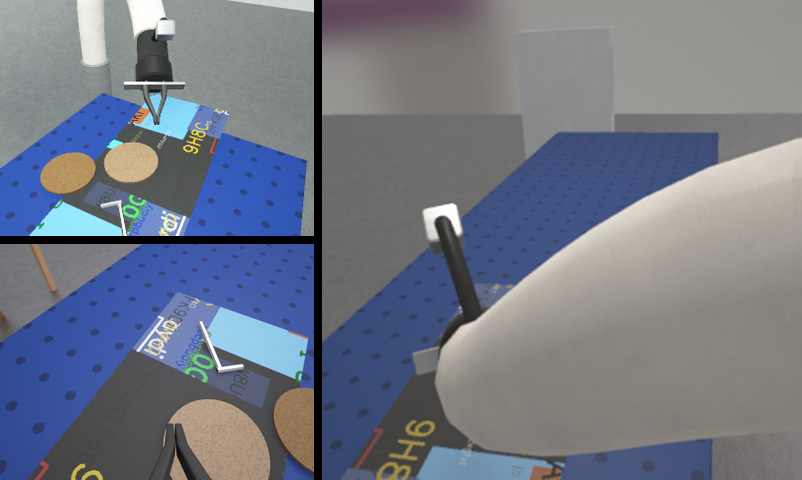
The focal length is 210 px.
Operator: Camera-to-hex key @ 214,355 range in millimetres? No need to be exact. Return JSON.
Robot: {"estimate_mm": 275}
Operator: In this picture, how far from the camera is the coaster @ 222,441 in millimetres? No need to be exact. Return JSON.
Robot: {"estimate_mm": 214}
Operator: Does the camera see the surface at 124,392 from a shorter distance than the surface at 299,286? Return JSON.
Robot: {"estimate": true}
Operator: Checking: how far is the surface at 20,424 from my camera right now in millimetres? No need to be exact. Return JSON.
Robot: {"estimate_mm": 227}
